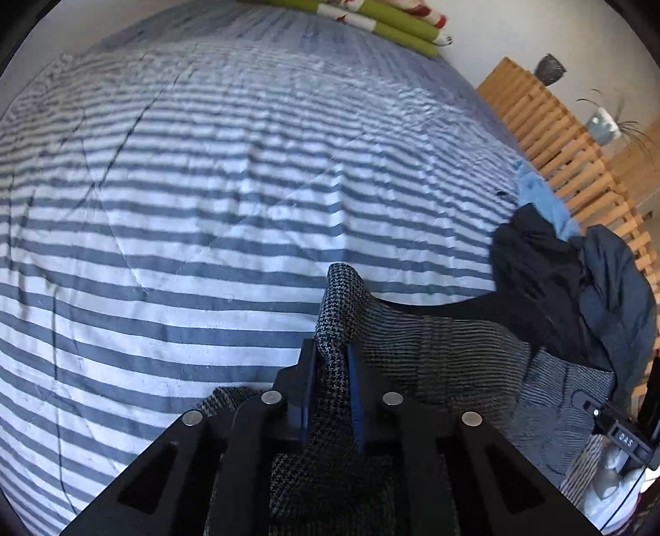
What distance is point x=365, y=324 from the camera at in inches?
5.7
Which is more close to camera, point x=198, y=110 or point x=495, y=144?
point x=198, y=110
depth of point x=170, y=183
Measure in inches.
6.1
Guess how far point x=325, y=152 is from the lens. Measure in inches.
8.6
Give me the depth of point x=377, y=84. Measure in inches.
13.7
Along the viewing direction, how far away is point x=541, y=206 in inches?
14.2
